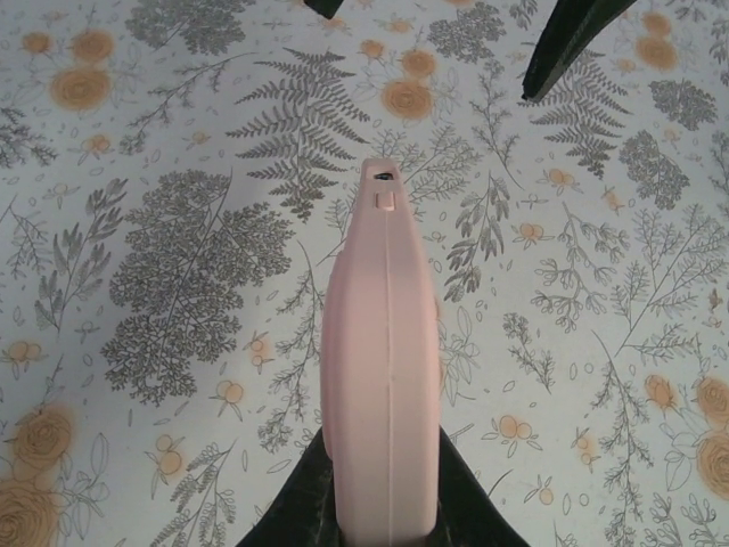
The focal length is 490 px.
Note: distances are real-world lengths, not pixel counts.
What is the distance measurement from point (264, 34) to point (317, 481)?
40.0cm

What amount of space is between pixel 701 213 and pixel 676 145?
0.216 ft

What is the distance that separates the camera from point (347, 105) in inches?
14.77

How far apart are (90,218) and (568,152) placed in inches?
13.68

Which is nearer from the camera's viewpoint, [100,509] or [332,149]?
[100,509]

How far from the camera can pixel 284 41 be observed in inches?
15.50

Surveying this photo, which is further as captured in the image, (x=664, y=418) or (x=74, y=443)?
(x=664, y=418)

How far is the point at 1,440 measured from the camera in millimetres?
256

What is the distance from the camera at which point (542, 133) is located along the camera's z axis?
15.31 inches

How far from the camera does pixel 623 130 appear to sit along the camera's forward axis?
40.2 centimetres

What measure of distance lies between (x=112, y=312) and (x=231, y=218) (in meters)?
0.09

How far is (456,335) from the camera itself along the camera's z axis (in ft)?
1.02

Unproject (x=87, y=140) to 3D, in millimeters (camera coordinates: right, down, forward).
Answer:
(-188, -90, 334)

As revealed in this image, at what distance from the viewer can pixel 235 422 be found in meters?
0.28

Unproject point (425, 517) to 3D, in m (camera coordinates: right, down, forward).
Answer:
(0.008, 0.031, 0.062)

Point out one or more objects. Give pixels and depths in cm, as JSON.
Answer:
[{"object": "case", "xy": [386, 343], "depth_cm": 6.0}]

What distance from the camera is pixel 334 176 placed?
0.35m

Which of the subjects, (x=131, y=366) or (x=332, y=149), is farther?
(x=332, y=149)
